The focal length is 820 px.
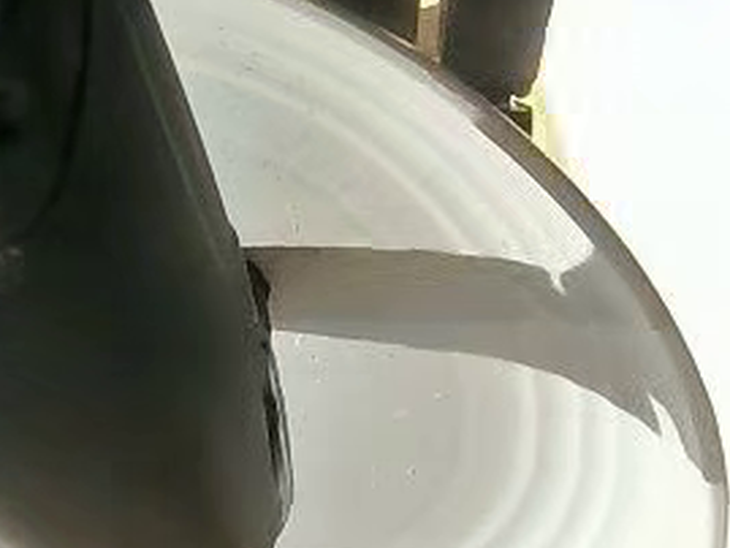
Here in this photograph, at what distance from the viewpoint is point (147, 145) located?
0.199ft

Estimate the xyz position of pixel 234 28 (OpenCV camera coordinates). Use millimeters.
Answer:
(-18, -33, 108)

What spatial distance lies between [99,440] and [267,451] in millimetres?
24

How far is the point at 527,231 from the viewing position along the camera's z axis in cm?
11.2

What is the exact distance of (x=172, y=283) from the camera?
0.217 feet

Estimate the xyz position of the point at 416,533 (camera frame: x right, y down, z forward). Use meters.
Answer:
(0.010, 0.053, 0.169)

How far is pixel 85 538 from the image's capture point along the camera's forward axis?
0.079m

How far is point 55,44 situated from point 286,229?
0.278 feet

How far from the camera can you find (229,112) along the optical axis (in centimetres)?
12.2

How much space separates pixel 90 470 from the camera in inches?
2.82

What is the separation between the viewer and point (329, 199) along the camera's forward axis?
127 mm

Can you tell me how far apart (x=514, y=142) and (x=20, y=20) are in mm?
64

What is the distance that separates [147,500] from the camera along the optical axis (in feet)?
0.256

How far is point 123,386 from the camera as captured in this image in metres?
0.067

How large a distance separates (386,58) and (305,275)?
5.1 centimetres

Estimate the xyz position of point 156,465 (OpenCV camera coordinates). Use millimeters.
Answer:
(-20, 18, 75)
